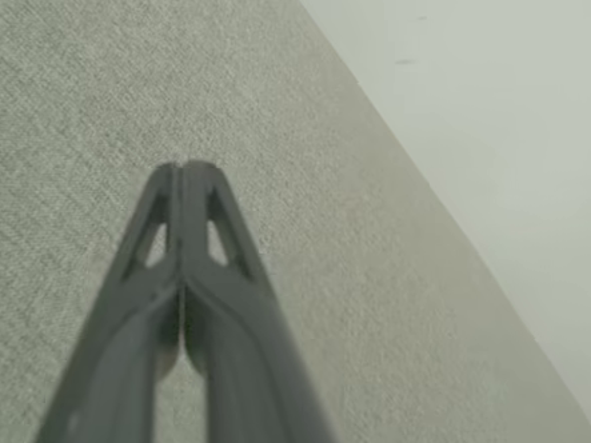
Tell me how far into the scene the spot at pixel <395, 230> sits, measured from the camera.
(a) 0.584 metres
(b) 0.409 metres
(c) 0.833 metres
b
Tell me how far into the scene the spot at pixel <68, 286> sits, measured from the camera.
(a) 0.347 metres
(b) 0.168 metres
b
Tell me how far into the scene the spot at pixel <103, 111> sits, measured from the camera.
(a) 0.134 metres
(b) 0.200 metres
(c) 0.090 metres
b
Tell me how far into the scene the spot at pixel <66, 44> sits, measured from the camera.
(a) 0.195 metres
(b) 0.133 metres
a
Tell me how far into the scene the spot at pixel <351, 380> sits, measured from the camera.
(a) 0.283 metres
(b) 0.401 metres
a
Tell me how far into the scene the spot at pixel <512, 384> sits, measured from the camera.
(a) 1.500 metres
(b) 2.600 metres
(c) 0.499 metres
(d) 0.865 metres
c
